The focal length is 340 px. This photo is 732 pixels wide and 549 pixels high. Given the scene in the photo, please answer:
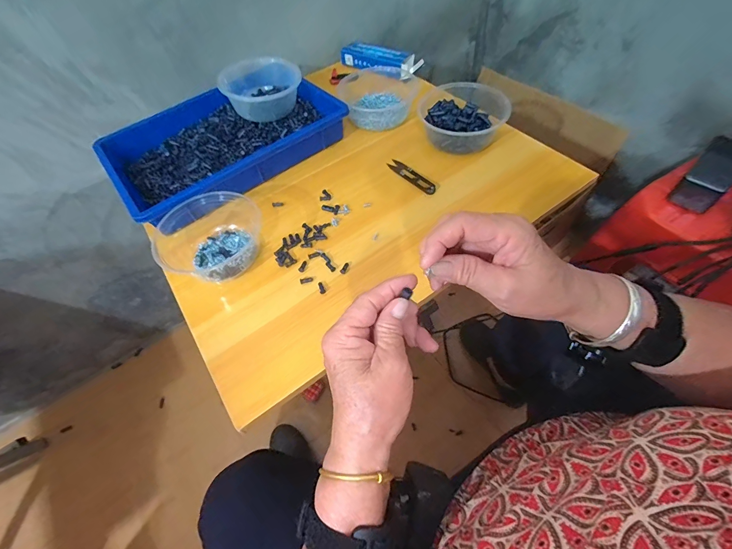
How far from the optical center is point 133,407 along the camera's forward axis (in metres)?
0.91

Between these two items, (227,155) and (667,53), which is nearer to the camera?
(227,155)

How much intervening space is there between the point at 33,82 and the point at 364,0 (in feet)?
2.11

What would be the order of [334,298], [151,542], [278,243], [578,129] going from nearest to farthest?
[334,298] → [278,243] → [151,542] → [578,129]

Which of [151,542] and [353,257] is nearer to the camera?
[353,257]

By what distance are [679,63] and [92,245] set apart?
133.0cm

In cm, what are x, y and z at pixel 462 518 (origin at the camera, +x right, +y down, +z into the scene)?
(7.1, 18.1, 25.4)

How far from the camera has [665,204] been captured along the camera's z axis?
54.9 cm

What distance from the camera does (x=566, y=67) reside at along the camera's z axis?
2.899ft

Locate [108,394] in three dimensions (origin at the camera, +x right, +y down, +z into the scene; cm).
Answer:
(-70.7, 33.0, 94.2)

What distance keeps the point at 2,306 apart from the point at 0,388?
0.29m

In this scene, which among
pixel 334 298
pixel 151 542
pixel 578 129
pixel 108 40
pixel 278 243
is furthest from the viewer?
pixel 578 129

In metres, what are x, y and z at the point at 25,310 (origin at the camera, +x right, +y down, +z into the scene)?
(-0.738, 0.077, 0.745)

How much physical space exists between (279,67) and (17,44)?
37.8cm

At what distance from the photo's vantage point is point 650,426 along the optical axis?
221 millimetres

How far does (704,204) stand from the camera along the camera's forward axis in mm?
521

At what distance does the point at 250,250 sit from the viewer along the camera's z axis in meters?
0.48

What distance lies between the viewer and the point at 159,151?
619 millimetres

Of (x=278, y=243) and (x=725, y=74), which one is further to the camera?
(x=725, y=74)

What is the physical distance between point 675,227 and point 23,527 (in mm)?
1420

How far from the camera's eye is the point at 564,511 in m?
0.19

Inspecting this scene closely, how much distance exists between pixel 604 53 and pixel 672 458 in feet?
3.02

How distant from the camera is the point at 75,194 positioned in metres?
0.66
